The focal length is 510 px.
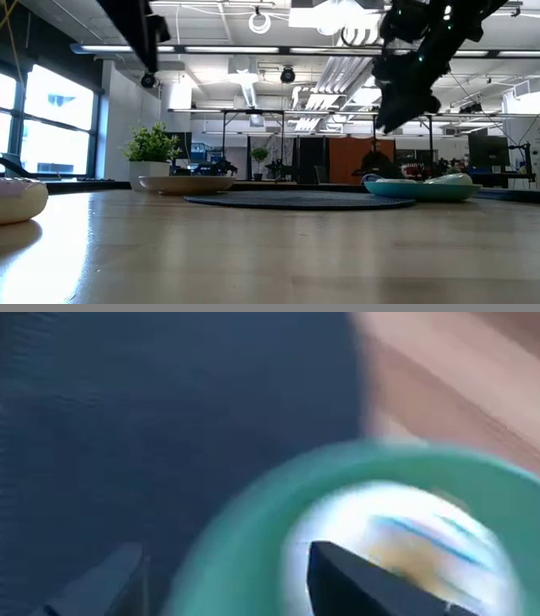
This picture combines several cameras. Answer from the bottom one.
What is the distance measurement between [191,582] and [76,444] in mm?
93

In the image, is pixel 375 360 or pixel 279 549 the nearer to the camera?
pixel 279 549

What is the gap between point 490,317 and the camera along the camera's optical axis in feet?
0.92

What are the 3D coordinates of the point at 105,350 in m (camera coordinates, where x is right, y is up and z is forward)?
(-0.087, 0.060, 0.261)

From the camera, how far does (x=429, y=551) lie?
210mm

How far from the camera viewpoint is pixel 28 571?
0.738ft

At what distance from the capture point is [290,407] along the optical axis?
0.842 ft

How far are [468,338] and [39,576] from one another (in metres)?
0.24

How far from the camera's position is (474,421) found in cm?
26.2

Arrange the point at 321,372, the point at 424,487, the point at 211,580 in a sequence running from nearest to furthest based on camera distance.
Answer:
the point at 211,580
the point at 424,487
the point at 321,372

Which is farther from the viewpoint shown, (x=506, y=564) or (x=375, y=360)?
(x=375, y=360)

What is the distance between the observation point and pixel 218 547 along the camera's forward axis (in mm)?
217

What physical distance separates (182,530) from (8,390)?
0.12 meters

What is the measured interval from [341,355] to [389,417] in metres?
0.04

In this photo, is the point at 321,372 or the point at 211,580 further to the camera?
the point at 321,372

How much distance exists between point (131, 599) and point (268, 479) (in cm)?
16.5

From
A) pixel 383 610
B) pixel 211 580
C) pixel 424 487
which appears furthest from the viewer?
pixel 424 487

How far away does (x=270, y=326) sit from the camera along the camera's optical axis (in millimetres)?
269

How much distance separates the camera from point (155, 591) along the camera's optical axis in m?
0.23

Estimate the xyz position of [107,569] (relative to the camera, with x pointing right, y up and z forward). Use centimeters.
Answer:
(-2.8, -1.9, 8.6)

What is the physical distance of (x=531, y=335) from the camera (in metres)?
0.28

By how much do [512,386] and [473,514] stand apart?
0.235ft

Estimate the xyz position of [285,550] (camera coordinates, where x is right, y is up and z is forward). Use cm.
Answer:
(0.6, -3.8, 22.8)
